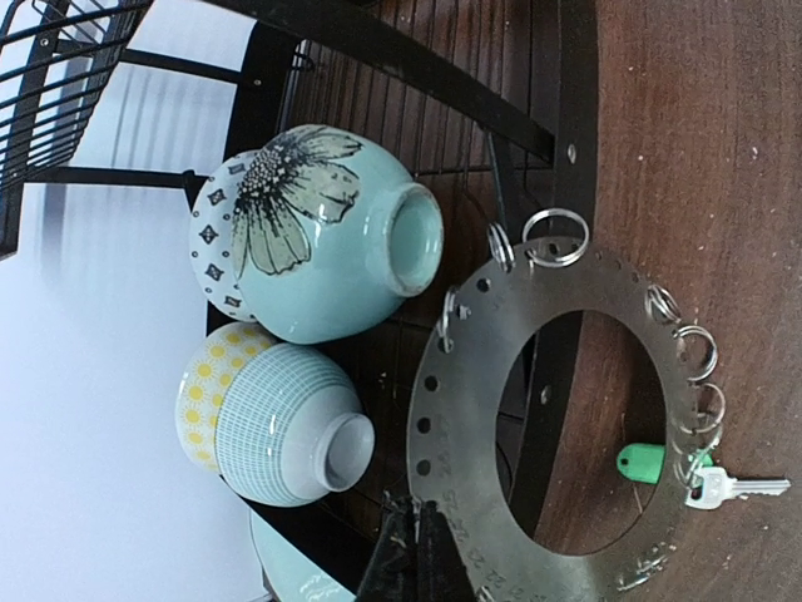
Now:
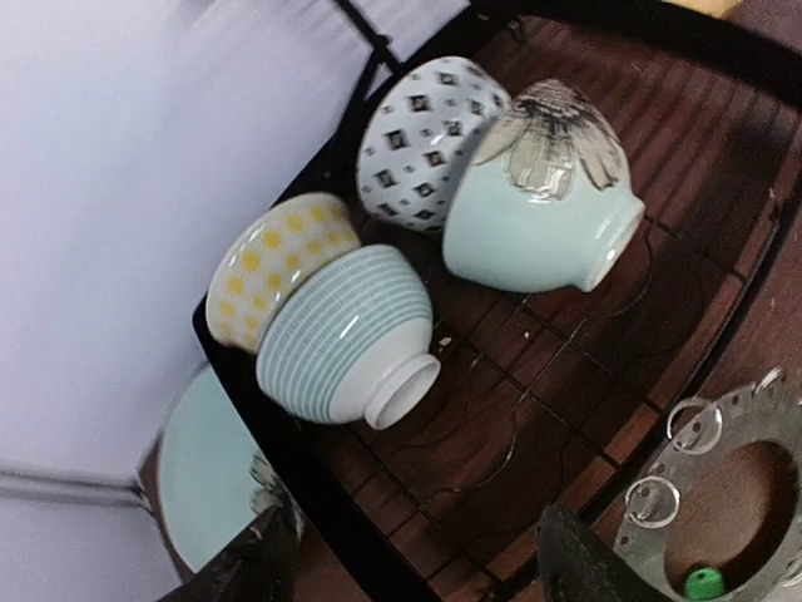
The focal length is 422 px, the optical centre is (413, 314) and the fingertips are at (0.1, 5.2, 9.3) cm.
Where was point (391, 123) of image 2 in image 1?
[202, 263]
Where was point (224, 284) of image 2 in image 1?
[188, 439]
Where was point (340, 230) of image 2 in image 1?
[241, 351]
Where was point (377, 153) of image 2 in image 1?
[212, 288]
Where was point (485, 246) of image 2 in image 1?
[300, 323]
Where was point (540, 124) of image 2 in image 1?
[255, 211]
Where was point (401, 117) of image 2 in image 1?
[204, 254]
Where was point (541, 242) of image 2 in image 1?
[327, 298]
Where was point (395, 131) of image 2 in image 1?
[208, 267]
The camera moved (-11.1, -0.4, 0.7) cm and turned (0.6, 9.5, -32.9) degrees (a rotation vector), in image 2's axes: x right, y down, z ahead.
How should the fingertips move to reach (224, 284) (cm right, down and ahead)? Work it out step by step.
Match in image 1: (188, 439)
Lens distortion: too large to triangulate
Depth ≈ 21.5 cm
Right of the camera ≈ -10.3 cm
Down from the camera ≈ -1.7 cm
Offset = (right, down, depth) - fingertips = (-10.3, -1.7, 21.5) - (0.1, 5.2, 9.3) = (-10.4, -6.9, 12.2) cm
If I closed now, would that point be between the fingertips? no
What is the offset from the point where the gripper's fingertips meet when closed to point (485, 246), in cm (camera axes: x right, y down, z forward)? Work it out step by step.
Match in image 1: (300, 323)
Lens distortion: small
Corrected for the turn = (300, 323) rotated by (-0.6, -9.5, 32.9) degrees = (238, 241)
Disparity in x = 238 - 485 = -247 px
Pixels from centre = 238 - 413 = -175 px
Depth = (focal length · move right - pixels from centre · move ahead) / disparity = (422 · (-11.1) - (-175) · 0.7) / (-247) = (-4684.2 - (-122.5)) / (-247) = -4561.7 / (-247) = 18.5 cm
Right of the camera = (x - centre x) · depth / focal length = (485 - 413) · 18.5 / 422 = 3.2 cm
Down from the camera = (y - centre y) · depth / focal length = (246 - 314) · 18.5 / 422 = -3.0 cm
Offset = (right, down, depth) - fingertips = (3.2, -3.0, 18.5) - (0.1, 5.2, 9.3) = (3.1, -8.2, 9.2) cm
If I closed now, would that point be between the fingertips? no
